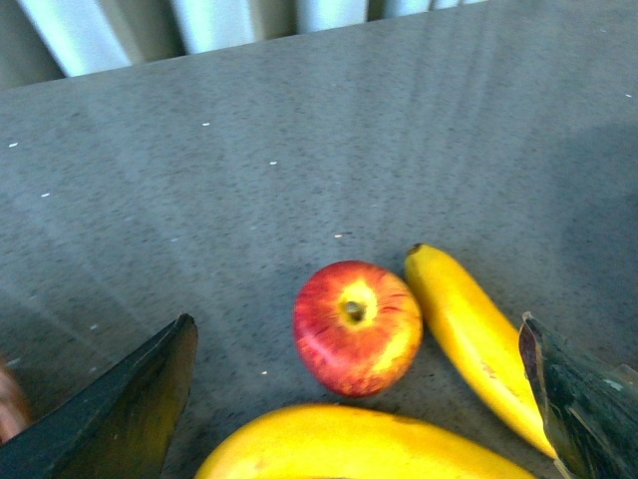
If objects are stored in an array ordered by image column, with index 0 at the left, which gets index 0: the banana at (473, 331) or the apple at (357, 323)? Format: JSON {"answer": "the apple"}
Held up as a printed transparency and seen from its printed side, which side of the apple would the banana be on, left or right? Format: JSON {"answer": "right"}
